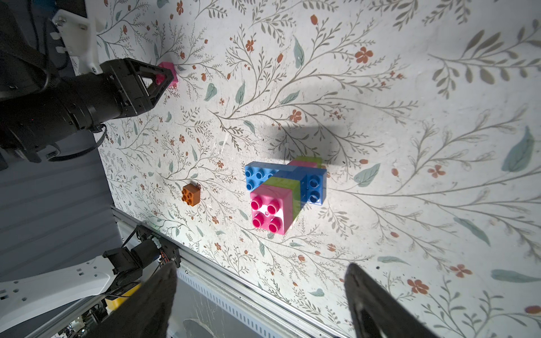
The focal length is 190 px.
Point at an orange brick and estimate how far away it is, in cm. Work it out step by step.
Pixel: (190, 195)
Opposite edges: (190, 205), (191, 183)
Size in pixels = √((191 - 190)² + (205 - 183)²) = 22 px
Real size ≈ 4.3 cm
Distance = focal length × real size / size in pixels = 190 × 4.3 / 22 = 37.1 cm
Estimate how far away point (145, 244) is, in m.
0.539
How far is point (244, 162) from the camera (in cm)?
31.0
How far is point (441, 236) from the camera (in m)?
0.198
